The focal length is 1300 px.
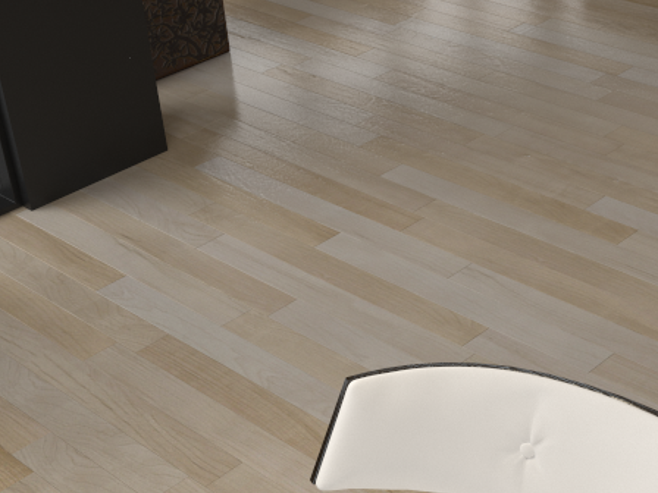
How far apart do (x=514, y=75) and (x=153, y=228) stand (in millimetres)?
1419

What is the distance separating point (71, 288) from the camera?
11.2 ft

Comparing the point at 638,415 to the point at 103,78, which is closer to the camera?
the point at 638,415

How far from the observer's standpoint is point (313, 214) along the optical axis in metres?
3.63

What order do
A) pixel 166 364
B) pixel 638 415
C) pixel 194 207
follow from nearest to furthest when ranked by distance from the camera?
pixel 638 415 < pixel 166 364 < pixel 194 207

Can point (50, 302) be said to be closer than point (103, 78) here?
Yes

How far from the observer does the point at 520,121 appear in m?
4.05

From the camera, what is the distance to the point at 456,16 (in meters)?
4.87

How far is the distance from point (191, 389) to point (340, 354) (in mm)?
351

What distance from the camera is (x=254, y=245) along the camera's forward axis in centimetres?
351

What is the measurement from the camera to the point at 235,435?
9.22 ft

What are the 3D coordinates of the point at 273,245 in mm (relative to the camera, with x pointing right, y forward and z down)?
(-145, 3503, -1)

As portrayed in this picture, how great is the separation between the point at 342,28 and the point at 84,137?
4.46 ft

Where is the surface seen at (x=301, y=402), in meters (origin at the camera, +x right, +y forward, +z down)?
(-0.06, 2.89, 0.35)

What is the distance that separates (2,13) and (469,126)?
1413mm

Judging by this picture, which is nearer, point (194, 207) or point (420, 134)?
point (194, 207)

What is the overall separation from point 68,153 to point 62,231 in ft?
0.88

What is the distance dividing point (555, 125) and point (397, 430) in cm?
236

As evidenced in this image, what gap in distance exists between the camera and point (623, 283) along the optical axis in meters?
3.19

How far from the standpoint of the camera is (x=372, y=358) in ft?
9.87

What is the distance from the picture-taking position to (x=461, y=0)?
502 centimetres

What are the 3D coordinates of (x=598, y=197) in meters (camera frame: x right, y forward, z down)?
(0.75, 3.58, -0.14)

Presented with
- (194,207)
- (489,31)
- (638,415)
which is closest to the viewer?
(638,415)
